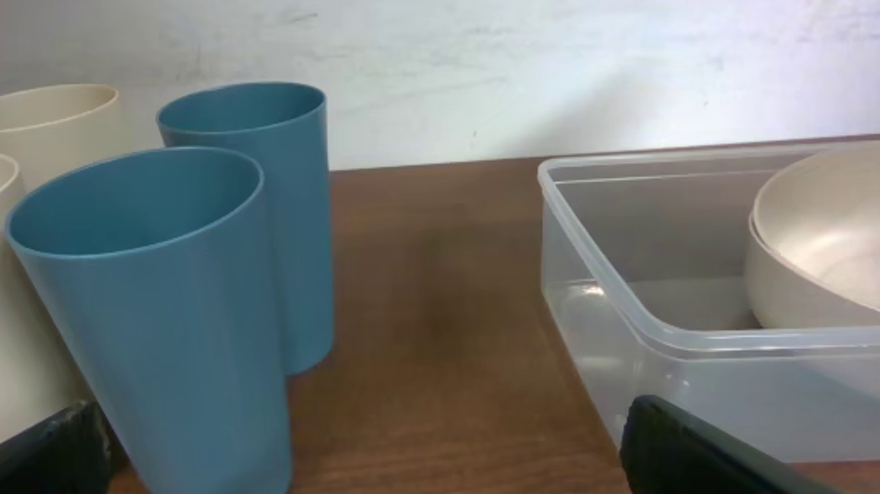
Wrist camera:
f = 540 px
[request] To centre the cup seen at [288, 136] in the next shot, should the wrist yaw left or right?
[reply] Left
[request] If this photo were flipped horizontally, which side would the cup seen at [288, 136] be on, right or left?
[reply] Right
